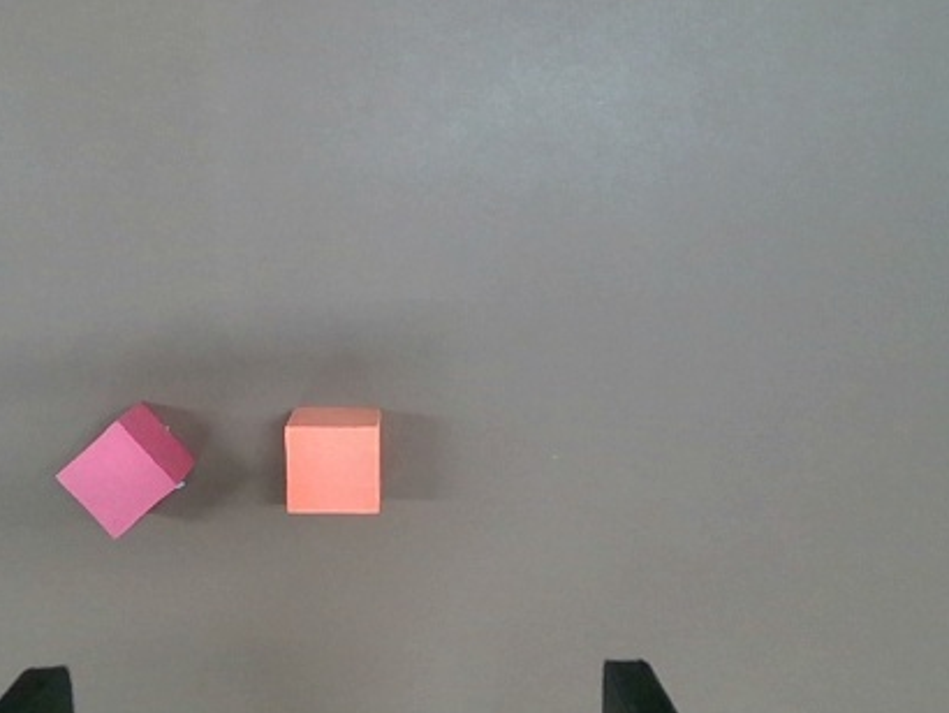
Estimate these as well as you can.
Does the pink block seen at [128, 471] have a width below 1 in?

Nope

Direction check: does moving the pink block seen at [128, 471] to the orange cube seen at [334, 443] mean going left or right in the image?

Right

